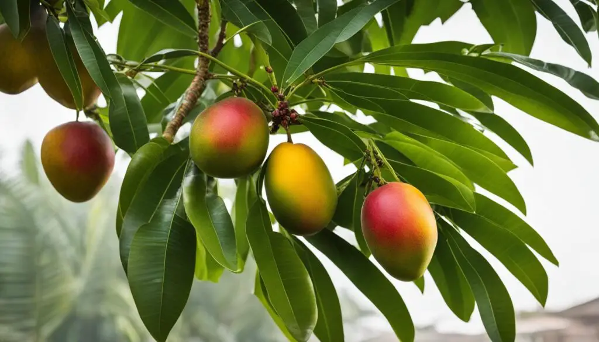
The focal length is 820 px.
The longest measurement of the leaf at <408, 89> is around 18.6 centimeters.
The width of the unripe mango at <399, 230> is 7.2 centimeters.
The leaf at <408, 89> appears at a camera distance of 90.9 centimeters.
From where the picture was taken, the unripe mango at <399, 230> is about 82.1 centimeters away.
